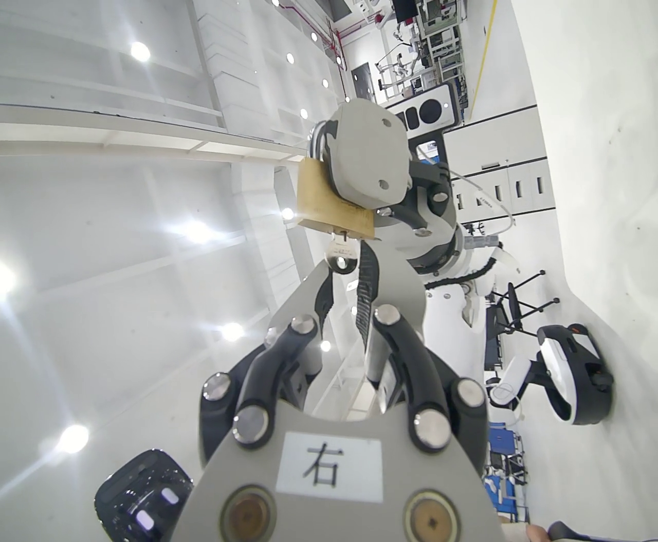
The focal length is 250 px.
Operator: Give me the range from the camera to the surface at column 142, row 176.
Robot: About 2.80 m.
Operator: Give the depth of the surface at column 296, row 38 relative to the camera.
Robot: About 4.83 m.
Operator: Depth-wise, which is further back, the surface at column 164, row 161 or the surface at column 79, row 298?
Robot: The surface at column 164, row 161.
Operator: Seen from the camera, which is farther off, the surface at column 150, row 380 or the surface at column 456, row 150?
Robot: The surface at column 150, row 380.
